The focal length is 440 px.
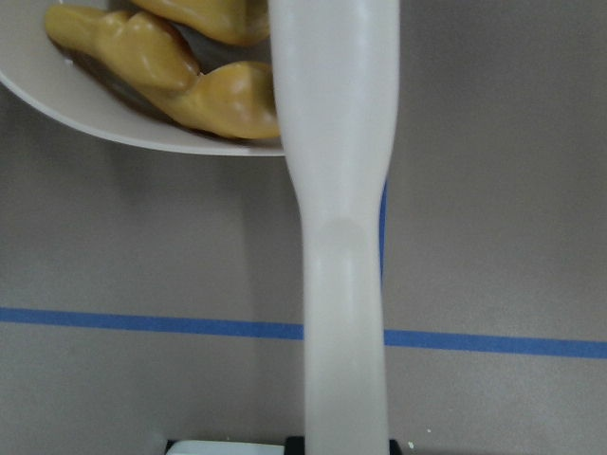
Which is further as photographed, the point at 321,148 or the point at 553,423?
the point at 553,423

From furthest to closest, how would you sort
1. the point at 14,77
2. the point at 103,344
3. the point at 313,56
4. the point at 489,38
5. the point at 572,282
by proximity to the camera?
1. the point at 103,344
2. the point at 572,282
3. the point at 489,38
4. the point at 14,77
5. the point at 313,56

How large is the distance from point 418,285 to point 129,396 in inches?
7.89

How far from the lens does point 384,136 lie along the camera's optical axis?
0.132 metres

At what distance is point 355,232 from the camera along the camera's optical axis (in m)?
0.129

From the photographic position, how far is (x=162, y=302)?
269mm

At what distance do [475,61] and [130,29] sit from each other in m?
0.159

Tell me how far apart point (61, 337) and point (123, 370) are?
46mm

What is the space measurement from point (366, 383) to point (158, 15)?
0.567 ft

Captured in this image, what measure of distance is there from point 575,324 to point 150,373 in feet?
0.835

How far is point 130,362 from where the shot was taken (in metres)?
0.282

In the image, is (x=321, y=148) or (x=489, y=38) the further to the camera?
(x=489, y=38)

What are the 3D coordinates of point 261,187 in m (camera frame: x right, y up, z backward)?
(-0.024, 0.022, -0.243)

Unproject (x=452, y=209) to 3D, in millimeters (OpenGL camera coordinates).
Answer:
(78, 9, -232)

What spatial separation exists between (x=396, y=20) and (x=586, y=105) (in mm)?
135

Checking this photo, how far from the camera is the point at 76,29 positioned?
0.205 metres

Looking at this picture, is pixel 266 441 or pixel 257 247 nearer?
pixel 257 247

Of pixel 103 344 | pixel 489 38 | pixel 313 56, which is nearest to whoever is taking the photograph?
pixel 313 56

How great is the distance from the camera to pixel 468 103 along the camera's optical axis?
21.7 centimetres

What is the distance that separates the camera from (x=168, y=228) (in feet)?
0.842

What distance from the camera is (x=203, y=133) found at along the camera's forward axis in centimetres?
20.9

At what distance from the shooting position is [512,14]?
205mm

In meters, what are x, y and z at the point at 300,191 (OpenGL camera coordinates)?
(-0.001, 0.011, -0.133)
